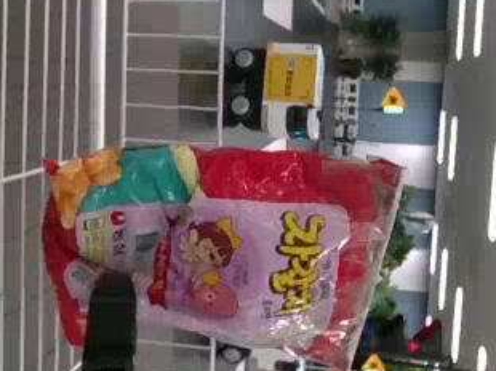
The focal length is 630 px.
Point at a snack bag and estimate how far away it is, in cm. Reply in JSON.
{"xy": [240, 248], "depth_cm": 36.3}
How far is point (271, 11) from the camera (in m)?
6.450
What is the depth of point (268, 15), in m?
6.307
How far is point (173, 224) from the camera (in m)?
0.375
